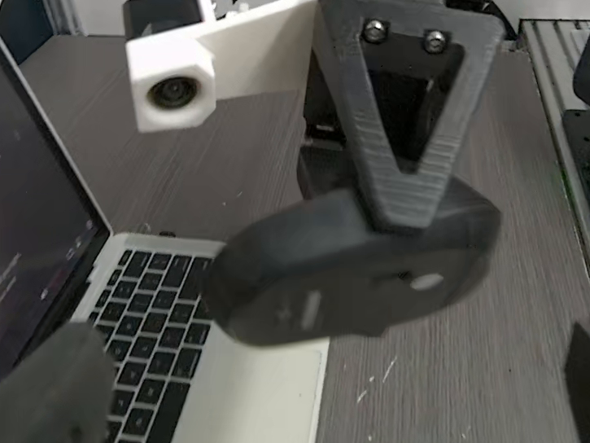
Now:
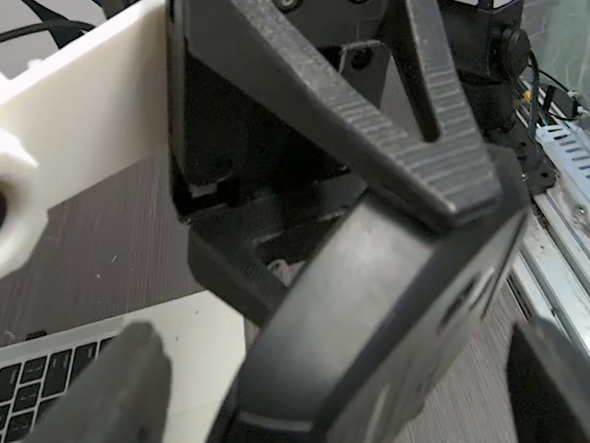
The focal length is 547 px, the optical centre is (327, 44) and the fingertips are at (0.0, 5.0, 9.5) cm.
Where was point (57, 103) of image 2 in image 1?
[238, 42]
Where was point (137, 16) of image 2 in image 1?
[299, 1]
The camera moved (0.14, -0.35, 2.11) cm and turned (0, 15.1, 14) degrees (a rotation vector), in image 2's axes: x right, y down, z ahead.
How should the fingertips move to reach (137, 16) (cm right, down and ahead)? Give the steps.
Same point in image 1: (299, 1)
Lens distortion: small, but non-square pixels can throw off triangulation
Depth by eye ≈ 14.3 cm
Right of the camera = (x - centre x) · depth / focal length = (137 - 327) · 14.3 / 547 = -5.0 cm
Down from the camera = (y - centre y) · depth / focal length = (16 - 44) · 14.3 / 547 = -0.7 cm
Offset = (right, down, depth) - fingertips = (-5.0, -0.7, 14.3) - (0.0, 5.0, 9.5) = (-5.0, -5.7, 4.8) cm
Between the fingers? no
